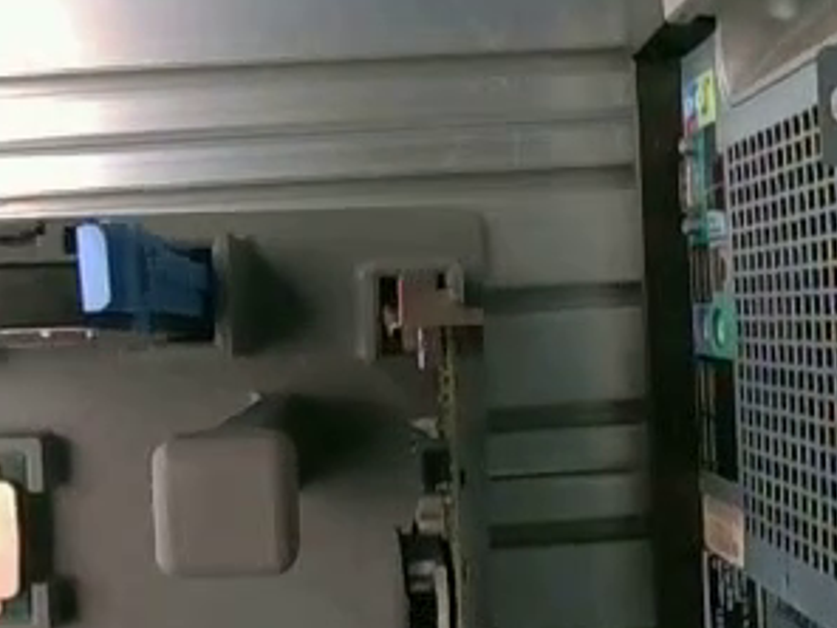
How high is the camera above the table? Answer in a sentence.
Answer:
It's 375mm up.
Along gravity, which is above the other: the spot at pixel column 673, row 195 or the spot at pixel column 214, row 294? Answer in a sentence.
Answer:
The spot at pixel column 214, row 294 is higher.
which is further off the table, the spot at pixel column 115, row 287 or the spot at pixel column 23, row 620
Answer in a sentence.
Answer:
It's the spot at pixel column 115, row 287.
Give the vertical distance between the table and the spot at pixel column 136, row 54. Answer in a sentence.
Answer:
It's 0mm up.
